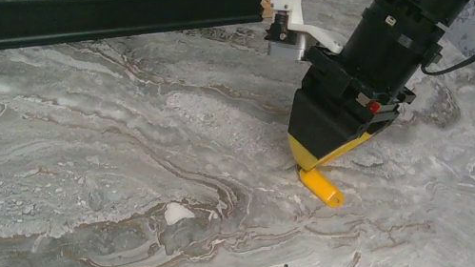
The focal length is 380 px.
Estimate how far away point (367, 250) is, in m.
0.324
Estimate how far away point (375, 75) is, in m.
0.275
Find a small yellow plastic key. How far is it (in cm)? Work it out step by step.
Pixel: (321, 186)
Edge pixels: (302, 169), (340, 205)
Size in the image = sqrt((340 - 302)^2 + (205 - 169)^2) = 52 px
Physical size: about 4.8 cm
Depth = focal length * physical size / size in the image = 380 * 4.8 / 52 = 35.1 cm
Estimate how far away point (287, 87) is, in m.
0.416
